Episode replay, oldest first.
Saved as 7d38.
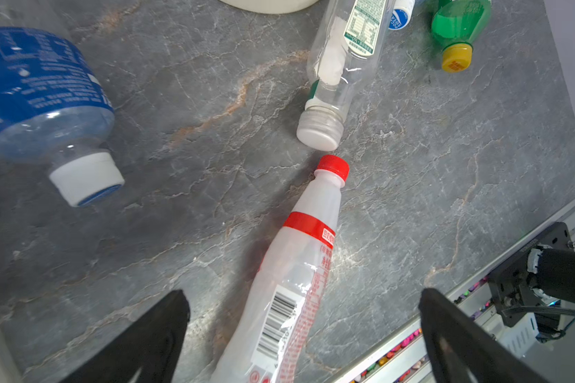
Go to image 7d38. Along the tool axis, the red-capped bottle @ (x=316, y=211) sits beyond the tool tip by 9.7 cm.
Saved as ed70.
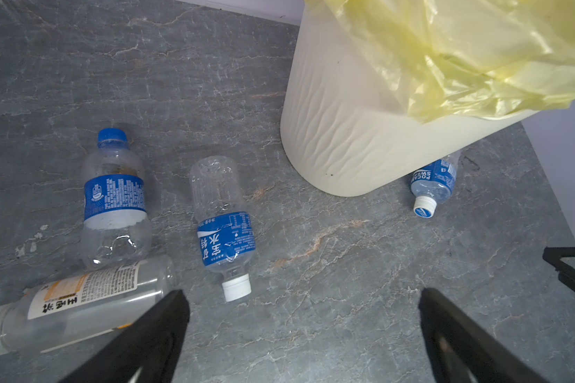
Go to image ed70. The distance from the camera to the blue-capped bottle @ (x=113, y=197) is 25.6 cm.
